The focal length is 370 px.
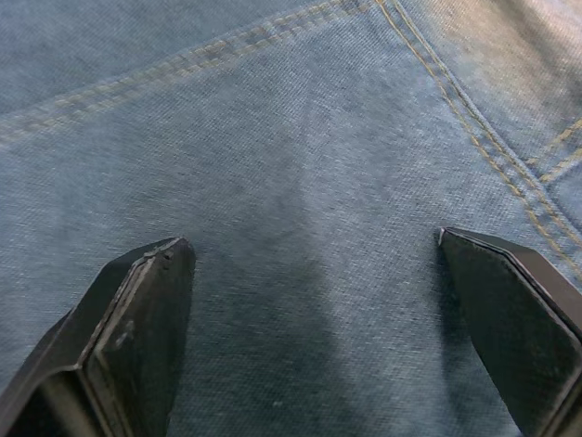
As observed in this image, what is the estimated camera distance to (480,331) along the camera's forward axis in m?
0.081

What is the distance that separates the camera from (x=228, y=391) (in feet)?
0.293

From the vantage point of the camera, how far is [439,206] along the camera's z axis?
10.6 centimetres

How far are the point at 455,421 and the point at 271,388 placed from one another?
0.149ft

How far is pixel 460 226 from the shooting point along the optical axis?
105 mm

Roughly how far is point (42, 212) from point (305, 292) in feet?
0.268

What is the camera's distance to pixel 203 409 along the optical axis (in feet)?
0.288

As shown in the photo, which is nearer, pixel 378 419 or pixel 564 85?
pixel 378 419

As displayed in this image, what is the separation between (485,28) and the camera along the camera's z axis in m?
0.129

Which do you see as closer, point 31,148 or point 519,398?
point 519,398

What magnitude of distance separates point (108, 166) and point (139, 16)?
0.211ft

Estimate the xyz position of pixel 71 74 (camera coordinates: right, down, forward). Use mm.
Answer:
(-78, -51, 126)

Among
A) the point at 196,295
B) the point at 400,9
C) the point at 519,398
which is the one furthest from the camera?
the point at 400,9

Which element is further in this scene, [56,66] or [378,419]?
[56,66]

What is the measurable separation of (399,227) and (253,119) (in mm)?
57

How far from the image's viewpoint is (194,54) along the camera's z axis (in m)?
0.128

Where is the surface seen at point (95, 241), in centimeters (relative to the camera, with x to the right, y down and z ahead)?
(-5.7, 0.7, 10.4)

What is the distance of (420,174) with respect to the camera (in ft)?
0.357

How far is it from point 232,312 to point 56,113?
90 millimetres

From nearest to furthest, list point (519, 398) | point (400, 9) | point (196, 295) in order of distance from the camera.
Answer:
point (519, 398)
point (196, 295)
point (400, 9)

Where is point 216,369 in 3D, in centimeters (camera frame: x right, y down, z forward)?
(-1.9, 3.8, 9.1)

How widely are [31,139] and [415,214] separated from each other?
0.404 feet

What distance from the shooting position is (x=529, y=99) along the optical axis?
0.117m
